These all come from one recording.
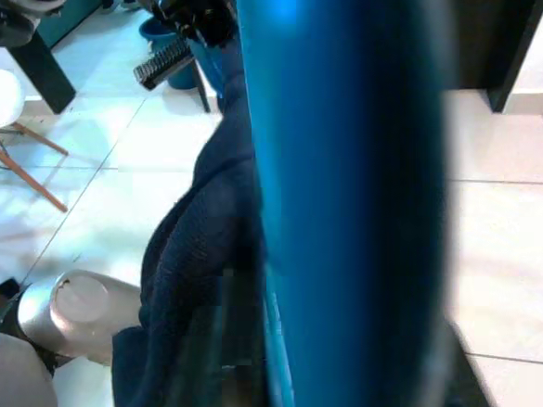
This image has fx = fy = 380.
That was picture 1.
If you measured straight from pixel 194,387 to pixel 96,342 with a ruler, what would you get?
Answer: 14 inches.
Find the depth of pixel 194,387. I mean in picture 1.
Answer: 3 inches.
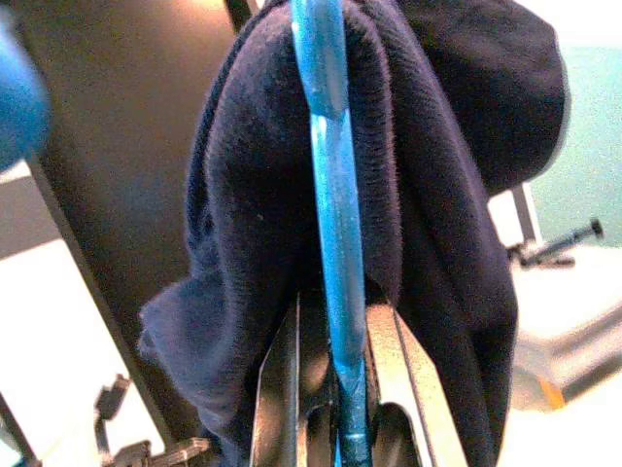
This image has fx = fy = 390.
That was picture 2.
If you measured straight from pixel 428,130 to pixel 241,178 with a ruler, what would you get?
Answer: 2 inches.
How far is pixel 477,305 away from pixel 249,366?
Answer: 3 inches.
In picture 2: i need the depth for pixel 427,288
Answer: 5 inches.
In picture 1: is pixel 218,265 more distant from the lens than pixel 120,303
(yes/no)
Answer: No.
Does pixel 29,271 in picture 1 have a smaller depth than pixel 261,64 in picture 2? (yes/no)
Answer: No.
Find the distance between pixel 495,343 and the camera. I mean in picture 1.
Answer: 34 inches.
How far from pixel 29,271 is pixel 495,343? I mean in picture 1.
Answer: 53 inches.
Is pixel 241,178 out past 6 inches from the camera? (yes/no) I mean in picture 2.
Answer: No.
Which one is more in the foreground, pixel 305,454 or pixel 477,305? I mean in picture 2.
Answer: Pixel 305,454.
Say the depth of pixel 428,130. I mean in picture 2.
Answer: 4 inches.
